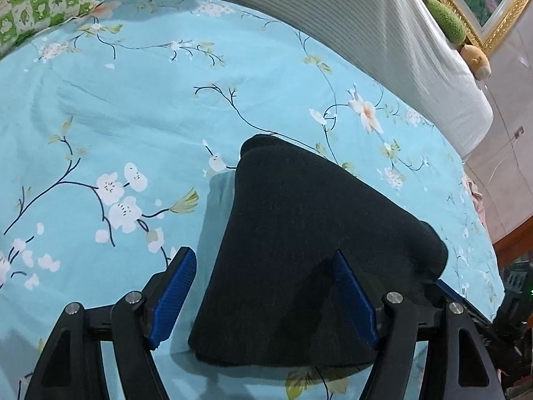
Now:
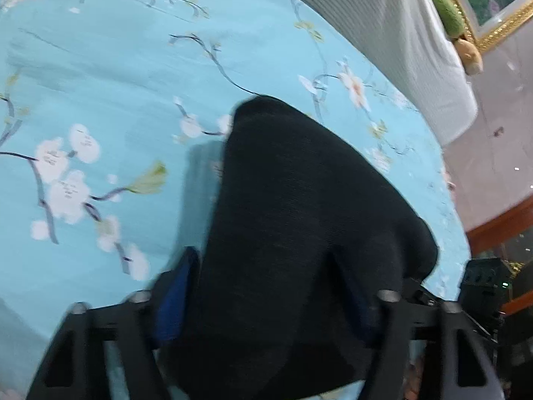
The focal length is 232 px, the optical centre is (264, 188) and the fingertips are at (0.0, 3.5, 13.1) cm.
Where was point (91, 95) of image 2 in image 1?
[137, 141]
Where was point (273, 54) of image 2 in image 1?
[284, 93]
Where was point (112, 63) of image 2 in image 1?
[149, 114]
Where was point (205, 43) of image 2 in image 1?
[223, 91]
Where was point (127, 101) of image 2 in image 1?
[166, 145]
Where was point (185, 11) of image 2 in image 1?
[204, 62]
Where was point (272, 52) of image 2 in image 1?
[283, 91]
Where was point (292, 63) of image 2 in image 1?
[302, 99]
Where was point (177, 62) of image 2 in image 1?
[201, 110]
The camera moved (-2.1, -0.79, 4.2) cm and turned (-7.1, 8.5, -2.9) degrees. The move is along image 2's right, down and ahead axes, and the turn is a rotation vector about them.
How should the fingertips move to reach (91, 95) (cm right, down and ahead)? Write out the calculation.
Match in image 1: (137, 141)
Lens distortion: too large to triangulate
Depth by eye ≈ 11.1 cm
Right of the camera ≈ -11.2 cm
Down from the camera ≈ -6.0 cm
From the fingertips = (right, down, depth) - fingertips = (-11.2, -6.0, 11.1) - (0.0, 3.5, 13.1) = (-11.2, -9.5, -2.0) cm
Is that point where the fingertips would close? no
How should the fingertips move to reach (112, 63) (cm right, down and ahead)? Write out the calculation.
Match in image 1: (149, 114)
Lens distortion: too large to triangulate
Depth by eye ≈ 12.8 cm
Right of the camera ≈ -11.5 cm
Down from the camera ≈ -9.4 cm
From the fingertips = (right, down, depth) - fingertips = (-11.5, -9.4, 12.8) - (0.0, 3.5, 13.1) = (-11.5, -12.9, -0.3) cm
Is that point where the fingertips would close? no
